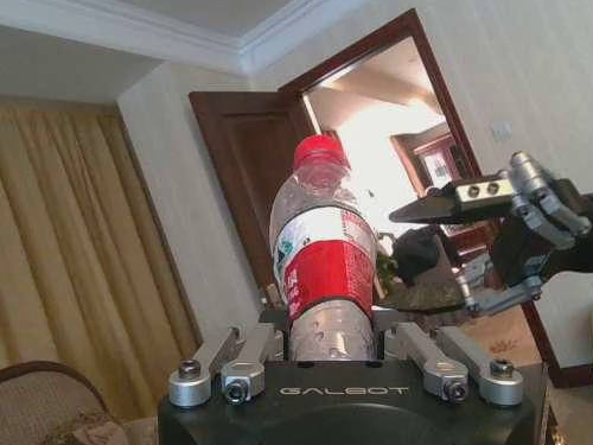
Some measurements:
How far is the spot at (94, 167) away from the spot at (244, 279), in cm? Round it. Reply in plain English.
=> distance from the spot at (94, 167) to the spot at (244, 279) is roughly 128 centimeters
What's the spatial distance between the spot at (206, 52) and the spot at (438, 114), in cm? Round it. Reply in plain English.
=> The estimated distance from the spot at (438, 114) to the spot at (206, 52) is 137 centimeters.
What is the distance between the camera and the spot at (438, 114), in cm? Round it. Reply in plain English.
=> Along the camera's viewing axis, the spot at (438, 114) is 255 centimeters out.
How far into the scene is the spot at (281, 131), counting from the camera, in cm? Round it. Reply in plain English.
=> The z-distance from the camera to the spot at (281, 131) is 266 centimeters.
Where along the depth axis is the spot at (244, 279), counting from the camera, in cm? Round it. Reply in plain English.
=> Measured from the camera, the spot at (244, 279) is 229 centimeters away.
Out of the spot at (206, 52) and the spot at (230, 246), which one is the farther away? Reply in plain English.
=> Of the spot at (206, 52) and the spot at (230, 246), the more distant from the viewpoint is the spot at (206, 52).
Say the depth of the spot at (195, 69). (in cm) Round it. Reply in plain English.
=> The camera sees the spot at (195, 69) at a depth of 256 centimeters.
I want to know how far the spot at (94, 167) is from the camera. (in cm) Round it. Reply in plain English.
=> The distance between the lens and the spot at (94, 167) is 285 centimeters.
